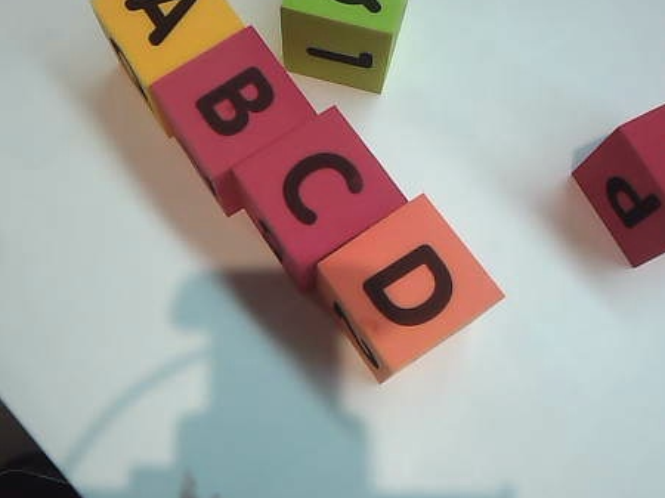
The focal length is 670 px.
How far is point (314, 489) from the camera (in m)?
0.282
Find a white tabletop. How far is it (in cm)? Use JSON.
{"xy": [615, 411], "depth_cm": 28.2}
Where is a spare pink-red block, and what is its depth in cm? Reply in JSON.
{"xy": [661, 169], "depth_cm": 25.4}
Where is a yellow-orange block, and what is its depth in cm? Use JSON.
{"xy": [166, 16], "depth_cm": 28.5}
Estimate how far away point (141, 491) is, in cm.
28.7
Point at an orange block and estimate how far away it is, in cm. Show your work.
Position in the image: (410, 281)
Edges: (368, 230), (442, 341)
Apparent size = sqrt((442 - 368)^2 + (341 - 230)^2) = 133 px
Real size ≈ 4.9 cm
Distance from the camera = focal length * real size / apparent size = 670 * 4.9 / 133 = 24.7 cm
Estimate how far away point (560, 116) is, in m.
0.315
